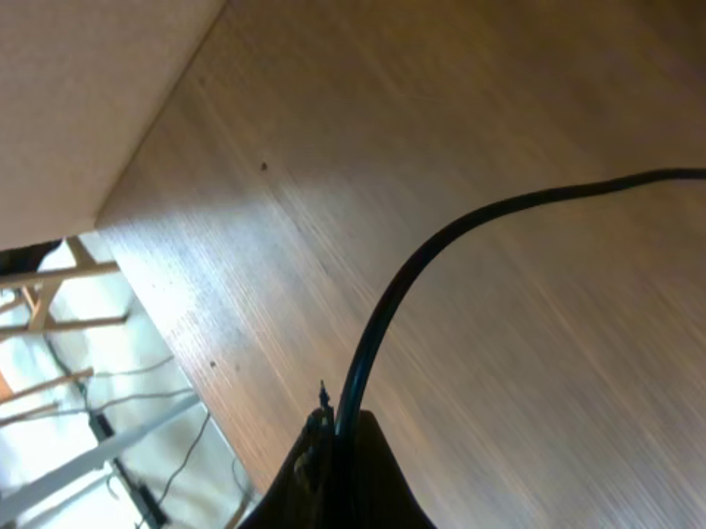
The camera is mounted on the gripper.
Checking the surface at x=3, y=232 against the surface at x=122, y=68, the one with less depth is the surface at x=122, y=68.
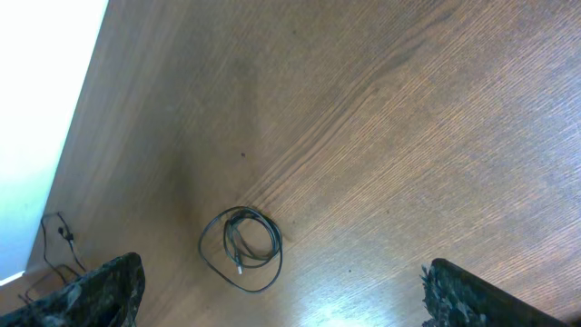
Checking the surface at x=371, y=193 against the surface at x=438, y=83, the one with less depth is the surface at x=438, y=83.
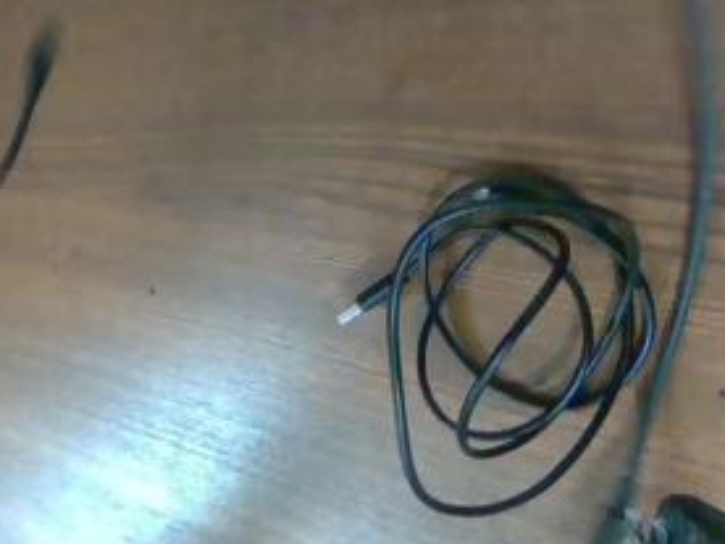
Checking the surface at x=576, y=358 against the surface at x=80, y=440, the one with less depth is the surface at x=576, y=358.
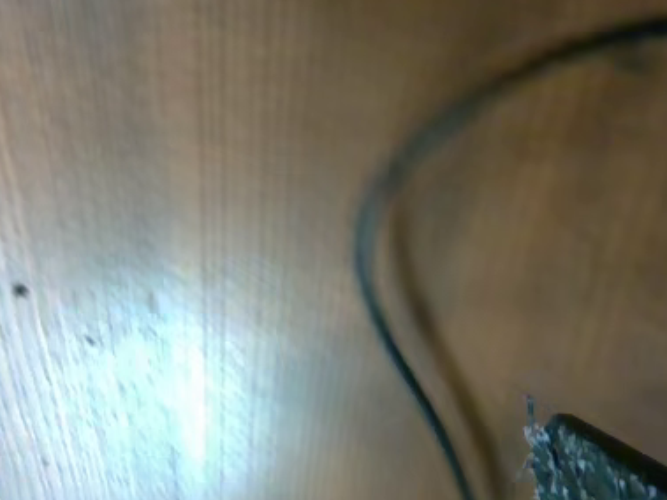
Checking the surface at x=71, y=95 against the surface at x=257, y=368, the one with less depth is the surface at x=71, y=95.
